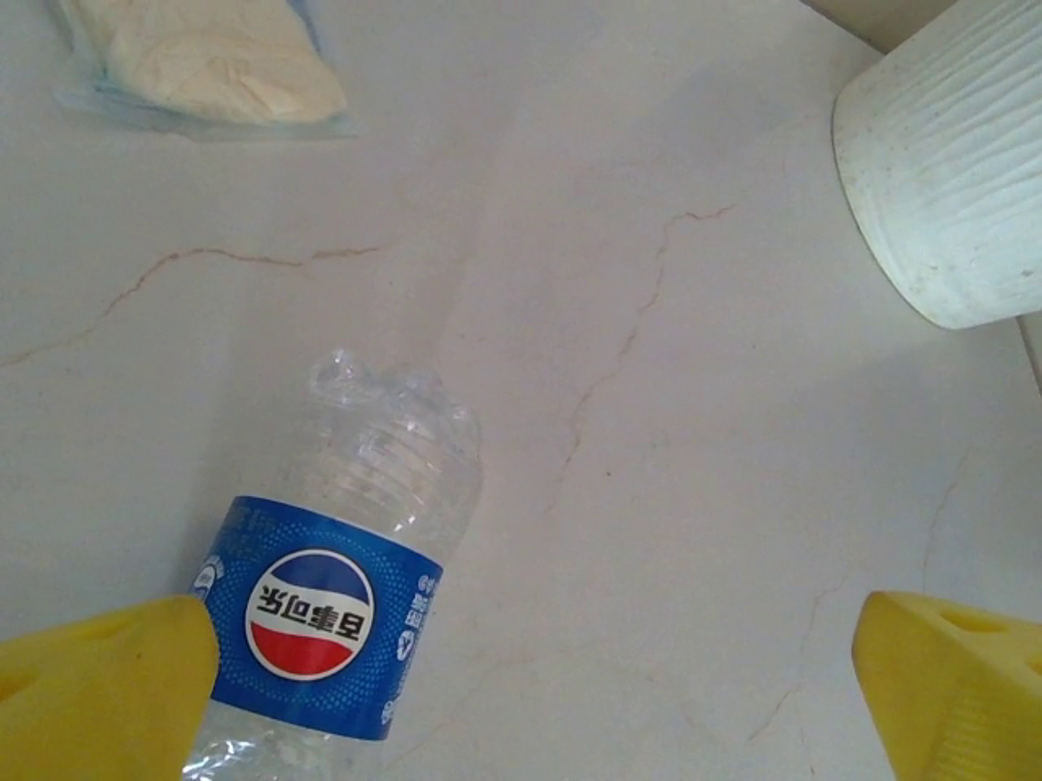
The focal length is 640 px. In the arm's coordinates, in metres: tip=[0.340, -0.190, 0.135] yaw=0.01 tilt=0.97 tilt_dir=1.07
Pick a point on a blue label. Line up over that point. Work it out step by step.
Blue label: at (336, 602)
Spot straight below the gripper: (374, 628)
Error right in the picture ≈ -0.009 m
Error up in the picture ≈ 0.005 m
Picture right, in the arm's axes = (cos(yaw), sin(yaw)) = (cos(0.01), sin(0.01)) = (1.000, 0.010)
Picture up, in the arm's axes = (-sin(yaw), cos(yaw)) = (-0.010, 1.000)
Move = error right × picture right + error up × picture up = -0.009 × (1.000, 0.010) + 0.005 × (-0.010, 1.000) = (-0.009, 0.005) m
Target = tip + move = (0.340, -0.190) + (-0.009, 0.005) = (0.331, -0.185) m
Distance to move = √((-0.009)² + 0.005²) = 0.010 m
Lined up already (within 0.02 m)? 0.010 < 0.02, so yes
